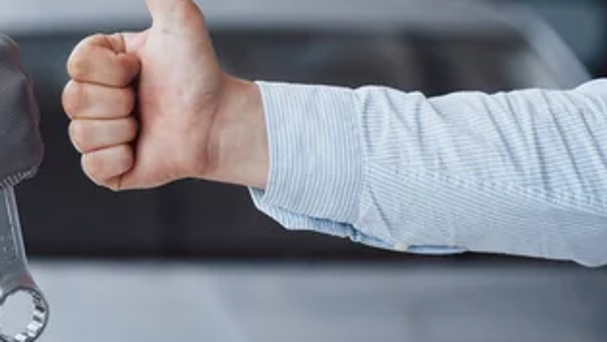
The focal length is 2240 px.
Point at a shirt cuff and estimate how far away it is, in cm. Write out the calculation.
Pixel: (312, 151)
Edge pixels: (302, 85), (323, 219)
Apparent size = √((323 - 302)² + (219 - 85)²) = 136 px
Real size ≈ 7.5 cm
Distance from the camera = focal length · real size / apparent size = 2240 · 7.5 / 136 = 123.5 cm
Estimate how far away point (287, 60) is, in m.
1.73
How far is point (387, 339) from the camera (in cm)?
152.5
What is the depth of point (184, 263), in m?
1.66
